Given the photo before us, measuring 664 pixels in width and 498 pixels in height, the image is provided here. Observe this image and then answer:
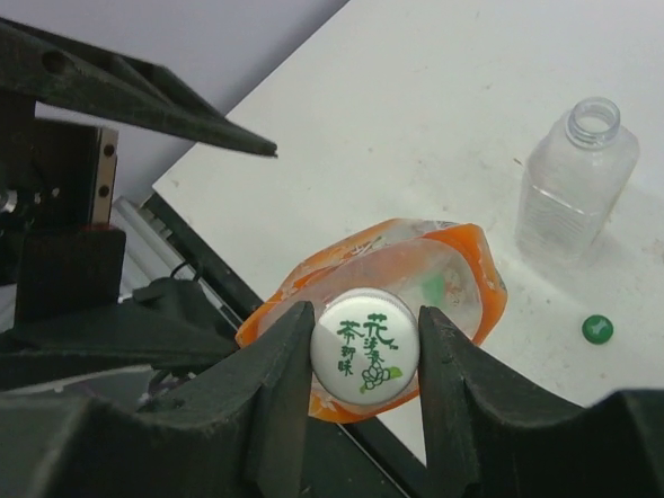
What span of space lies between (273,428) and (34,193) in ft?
0.620

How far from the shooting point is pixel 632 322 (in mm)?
495

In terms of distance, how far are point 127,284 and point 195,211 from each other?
0.134 meters

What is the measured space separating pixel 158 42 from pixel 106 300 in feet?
1.579

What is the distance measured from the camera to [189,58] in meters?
0.672

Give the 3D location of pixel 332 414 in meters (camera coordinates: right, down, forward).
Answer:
(0.000, 0.062, 0.185)

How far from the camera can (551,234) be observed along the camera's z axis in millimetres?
480

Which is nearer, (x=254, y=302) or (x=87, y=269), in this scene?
(x=87, y=269)

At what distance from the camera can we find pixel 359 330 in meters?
0.129

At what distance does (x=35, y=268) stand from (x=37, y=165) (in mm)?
44

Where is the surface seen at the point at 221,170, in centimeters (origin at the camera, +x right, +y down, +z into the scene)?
(-15.7, -11.3, 72.4)

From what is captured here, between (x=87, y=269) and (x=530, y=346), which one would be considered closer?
(x=87, y=269)

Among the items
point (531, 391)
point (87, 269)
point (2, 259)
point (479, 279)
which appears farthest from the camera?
point (87, 269)

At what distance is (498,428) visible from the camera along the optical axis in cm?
5.1

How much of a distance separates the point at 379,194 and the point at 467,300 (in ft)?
1.537

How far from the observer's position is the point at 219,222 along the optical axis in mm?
692

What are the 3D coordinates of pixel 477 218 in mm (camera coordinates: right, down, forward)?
(179, -38, 588)

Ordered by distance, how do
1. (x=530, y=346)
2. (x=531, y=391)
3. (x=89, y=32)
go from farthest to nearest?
1. (x=89, y=32)
2. (x=530, y=346)
3. (x=531, y=391)

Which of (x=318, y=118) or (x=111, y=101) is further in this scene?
(x=318, y=118)

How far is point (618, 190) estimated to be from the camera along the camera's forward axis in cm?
39.8

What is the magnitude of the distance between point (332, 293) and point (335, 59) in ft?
2.131

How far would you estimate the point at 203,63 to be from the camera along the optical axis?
69.3cm

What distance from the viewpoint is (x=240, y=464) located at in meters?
0.066
